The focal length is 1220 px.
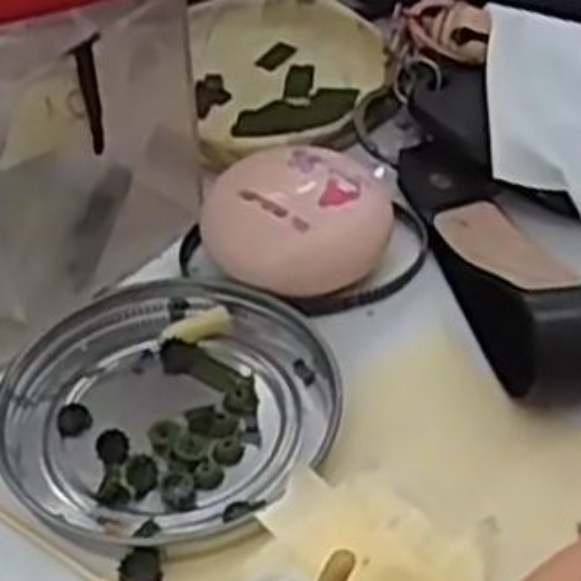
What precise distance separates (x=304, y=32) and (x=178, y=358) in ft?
0.479

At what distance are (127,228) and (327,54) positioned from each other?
9.3cm

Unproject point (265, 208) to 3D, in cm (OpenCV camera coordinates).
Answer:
(-0.6, -2.0, 30.9)

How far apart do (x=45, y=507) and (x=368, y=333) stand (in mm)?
92

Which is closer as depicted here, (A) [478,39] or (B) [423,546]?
(B) [423,546]

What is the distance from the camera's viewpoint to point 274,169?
0.319m

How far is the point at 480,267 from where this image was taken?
0.990ft

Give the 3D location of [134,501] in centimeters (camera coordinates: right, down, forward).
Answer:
(-3.5, 4.8, 27.4)

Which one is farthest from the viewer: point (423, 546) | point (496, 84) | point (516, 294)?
point (496, 84)

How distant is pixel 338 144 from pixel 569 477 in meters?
0.128

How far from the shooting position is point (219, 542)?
0.260m

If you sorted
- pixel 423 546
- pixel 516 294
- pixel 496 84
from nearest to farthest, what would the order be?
pixel 423 546, pixel 516 294, pixel 496 84

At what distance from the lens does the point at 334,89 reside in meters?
0.385

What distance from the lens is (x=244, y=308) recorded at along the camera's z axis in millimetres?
313

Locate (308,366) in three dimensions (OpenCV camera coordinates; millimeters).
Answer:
(4, 19, 299)

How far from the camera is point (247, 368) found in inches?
11.94

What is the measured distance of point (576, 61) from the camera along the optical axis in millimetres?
361

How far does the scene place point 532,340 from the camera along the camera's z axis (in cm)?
27.4

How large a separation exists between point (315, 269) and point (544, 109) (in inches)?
3.40

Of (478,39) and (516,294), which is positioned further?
(478,39)

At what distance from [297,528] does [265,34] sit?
22.1cm

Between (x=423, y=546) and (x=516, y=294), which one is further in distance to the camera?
(x=516, y=294)

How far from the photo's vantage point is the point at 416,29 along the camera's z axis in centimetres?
36.1
